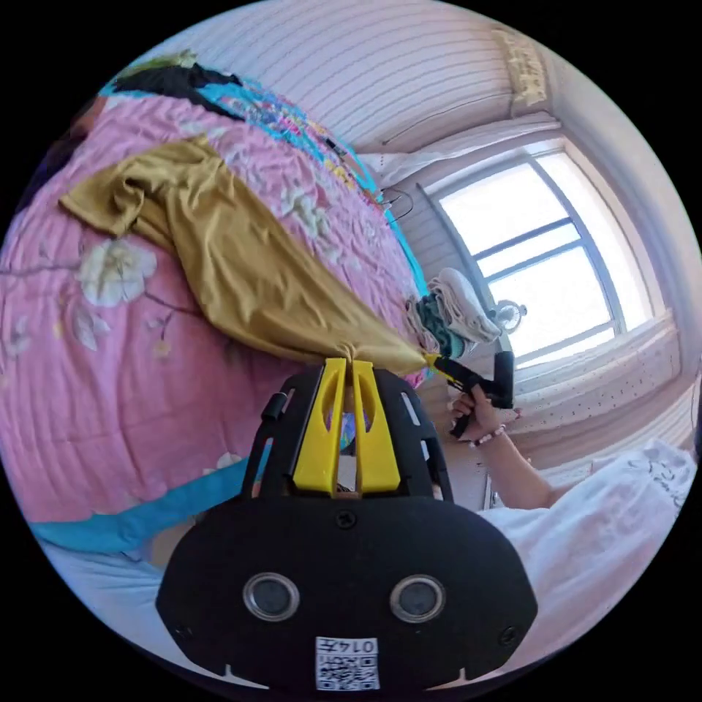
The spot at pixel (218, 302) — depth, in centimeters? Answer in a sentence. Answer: The spot at pixel (218, 302) has a depth from the camera of 20.8 centimeters.
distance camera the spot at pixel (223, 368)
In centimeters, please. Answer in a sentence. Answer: The camera is separated from the spot at pixel (223, 368) by 21.0 centimeters.
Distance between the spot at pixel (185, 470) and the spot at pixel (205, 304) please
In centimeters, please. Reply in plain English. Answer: Straight-line distance, the spot at pixel (185, 470) to the spot at pixel (205, 304): 18.4 centimeters.
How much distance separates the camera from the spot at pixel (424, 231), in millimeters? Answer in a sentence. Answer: The estimated depth of the spot at pixel (424, 231) from the camera is 1835 millimeters.
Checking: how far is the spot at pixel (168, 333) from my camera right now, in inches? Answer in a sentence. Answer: The spot at pixel (168, 333) lies at roughly 6.5 inches from the camera.
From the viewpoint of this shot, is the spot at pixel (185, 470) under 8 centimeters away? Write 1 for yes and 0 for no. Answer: 0
